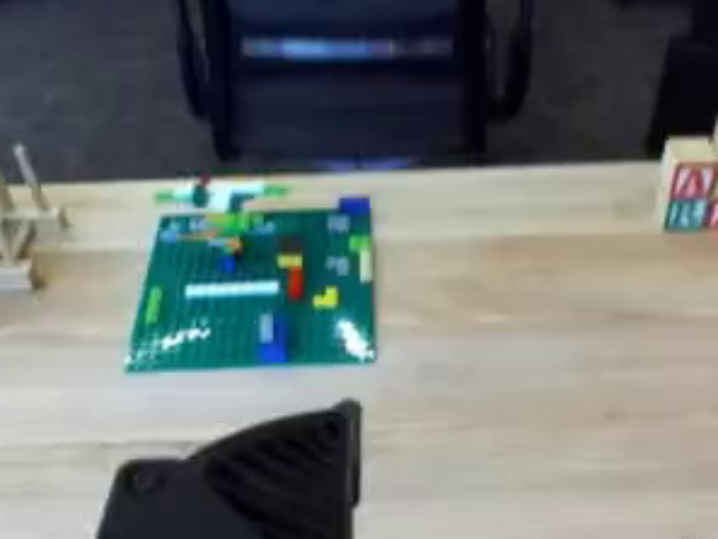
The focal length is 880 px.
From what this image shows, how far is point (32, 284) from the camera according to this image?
63.0 centimetres

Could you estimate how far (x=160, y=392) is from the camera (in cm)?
54.7

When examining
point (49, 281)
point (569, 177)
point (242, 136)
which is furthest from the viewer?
point (242, 136)

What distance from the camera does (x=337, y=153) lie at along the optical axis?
1.505m

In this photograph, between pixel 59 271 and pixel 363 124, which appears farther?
pixel 363 124

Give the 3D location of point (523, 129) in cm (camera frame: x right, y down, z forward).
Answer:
(44.2, -37.4, 240.5)

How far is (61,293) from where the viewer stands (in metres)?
0.624

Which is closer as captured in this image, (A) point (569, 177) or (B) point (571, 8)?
(A) point (569, 177)

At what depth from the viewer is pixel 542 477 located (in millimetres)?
484

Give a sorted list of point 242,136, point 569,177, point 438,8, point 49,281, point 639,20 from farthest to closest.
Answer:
1. point 639,20
2. point 242,136
3. point 438,8
4. point 569,177
5. point 49,281

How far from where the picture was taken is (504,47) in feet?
8.708

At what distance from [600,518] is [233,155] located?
1.229 m

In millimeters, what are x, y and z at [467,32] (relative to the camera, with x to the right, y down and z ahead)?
(176, -381, 1460)

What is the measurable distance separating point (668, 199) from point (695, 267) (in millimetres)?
52

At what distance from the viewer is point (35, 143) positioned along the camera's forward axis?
2.524 metres

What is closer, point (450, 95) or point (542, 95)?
point (450, 95)

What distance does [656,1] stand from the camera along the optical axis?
299.7 cm

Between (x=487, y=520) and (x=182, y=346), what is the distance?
23.0cm

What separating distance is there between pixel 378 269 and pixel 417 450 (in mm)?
164

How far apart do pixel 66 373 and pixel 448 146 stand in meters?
1.058

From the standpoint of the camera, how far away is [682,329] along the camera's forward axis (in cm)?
56.7

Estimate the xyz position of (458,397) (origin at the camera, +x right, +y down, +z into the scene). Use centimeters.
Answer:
(6.1, 7.8, 53.3)

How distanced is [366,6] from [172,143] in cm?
115.7
